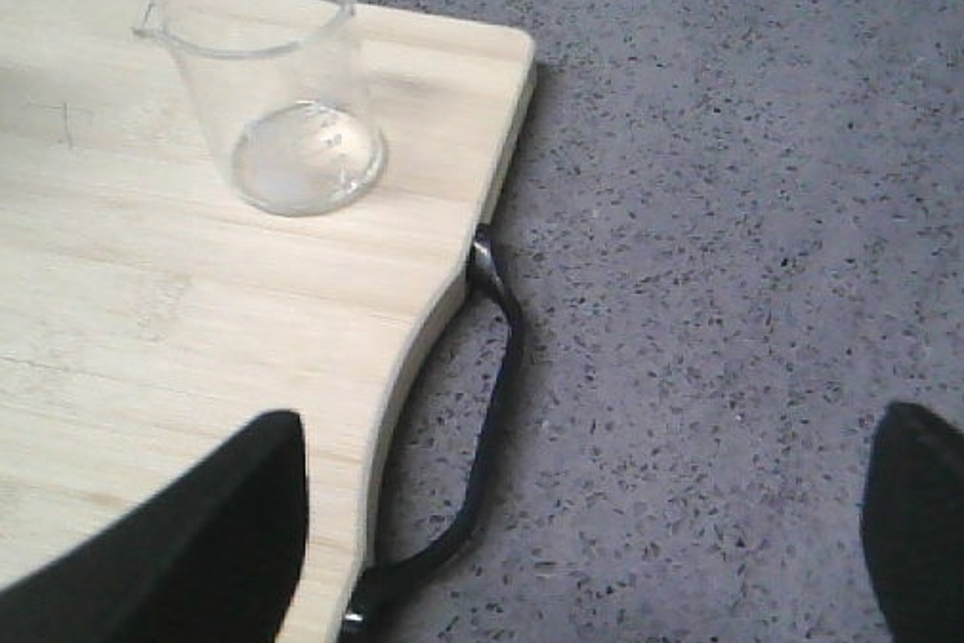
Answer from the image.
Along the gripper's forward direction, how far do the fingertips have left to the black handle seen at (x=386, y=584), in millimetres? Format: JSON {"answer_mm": 62}
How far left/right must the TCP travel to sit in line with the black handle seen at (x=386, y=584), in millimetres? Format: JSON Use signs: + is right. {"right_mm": -46}
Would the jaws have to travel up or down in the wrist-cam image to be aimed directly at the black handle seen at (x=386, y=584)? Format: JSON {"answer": "down"}
